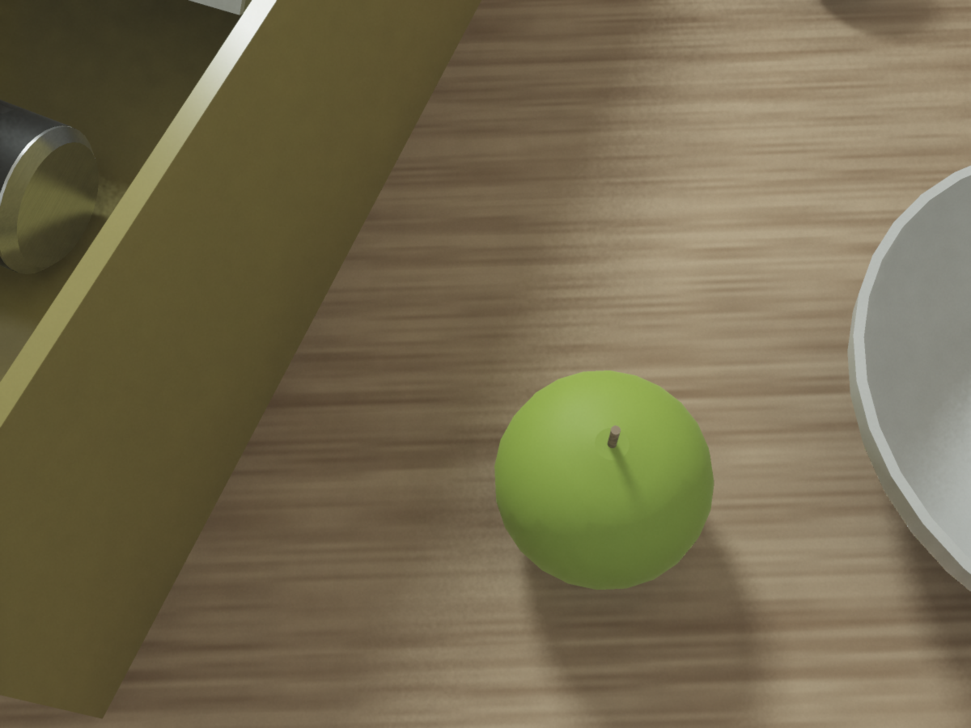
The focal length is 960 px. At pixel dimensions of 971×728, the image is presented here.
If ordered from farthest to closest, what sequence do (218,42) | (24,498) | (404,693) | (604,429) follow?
(218,42) → (404,693) → (604,429) → (24,498)

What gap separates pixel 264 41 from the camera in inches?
9.59

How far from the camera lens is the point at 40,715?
285 mm

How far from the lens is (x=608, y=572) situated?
259 mm

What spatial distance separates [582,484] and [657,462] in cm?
2.1

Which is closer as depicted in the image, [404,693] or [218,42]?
[404,693]

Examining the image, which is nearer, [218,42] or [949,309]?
[949,309]

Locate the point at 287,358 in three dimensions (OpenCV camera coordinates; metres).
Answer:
(-0.068, -0.002, 0.329)

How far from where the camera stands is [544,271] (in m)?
0.346

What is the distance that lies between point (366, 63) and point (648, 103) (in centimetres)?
12.3

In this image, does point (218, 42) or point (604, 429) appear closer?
point (604, 429)

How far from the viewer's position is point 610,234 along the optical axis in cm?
35.2

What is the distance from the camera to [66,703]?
0.853ft

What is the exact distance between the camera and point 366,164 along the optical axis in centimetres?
34.0

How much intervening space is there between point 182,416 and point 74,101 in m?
0.181

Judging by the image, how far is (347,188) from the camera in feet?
1.081

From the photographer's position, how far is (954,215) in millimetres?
313

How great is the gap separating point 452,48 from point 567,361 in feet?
0.477

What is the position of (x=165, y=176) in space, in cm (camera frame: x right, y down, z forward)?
(-7.4, -4.3, 22.1)

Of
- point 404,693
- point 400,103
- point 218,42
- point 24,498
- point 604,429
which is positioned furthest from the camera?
point 218,42

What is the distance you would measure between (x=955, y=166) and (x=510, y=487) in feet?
0.732

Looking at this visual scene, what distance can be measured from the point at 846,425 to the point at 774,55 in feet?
0.524

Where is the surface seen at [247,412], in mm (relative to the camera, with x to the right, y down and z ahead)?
(-77, 16, 311)
